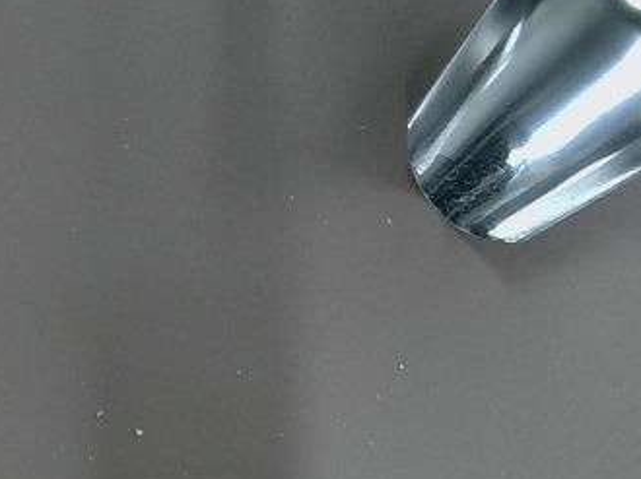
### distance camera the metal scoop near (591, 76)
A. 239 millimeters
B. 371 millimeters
B

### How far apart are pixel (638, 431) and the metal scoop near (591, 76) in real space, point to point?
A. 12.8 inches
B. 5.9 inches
B

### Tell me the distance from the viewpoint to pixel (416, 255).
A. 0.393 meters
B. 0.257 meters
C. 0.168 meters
A

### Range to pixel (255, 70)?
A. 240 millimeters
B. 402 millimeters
B

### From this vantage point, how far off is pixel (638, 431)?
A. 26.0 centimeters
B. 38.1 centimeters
B

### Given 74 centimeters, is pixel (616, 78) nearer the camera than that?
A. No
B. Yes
B

